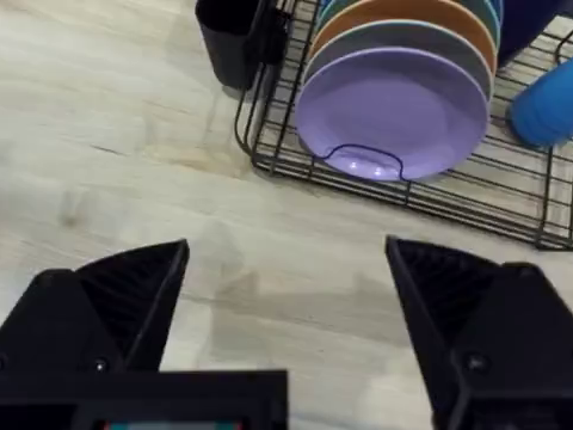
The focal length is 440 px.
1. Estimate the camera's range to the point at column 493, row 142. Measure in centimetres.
Approximately 52.2 centimeters
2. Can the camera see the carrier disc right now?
No
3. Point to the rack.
column 419, row 179
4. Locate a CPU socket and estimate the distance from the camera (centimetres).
Not found
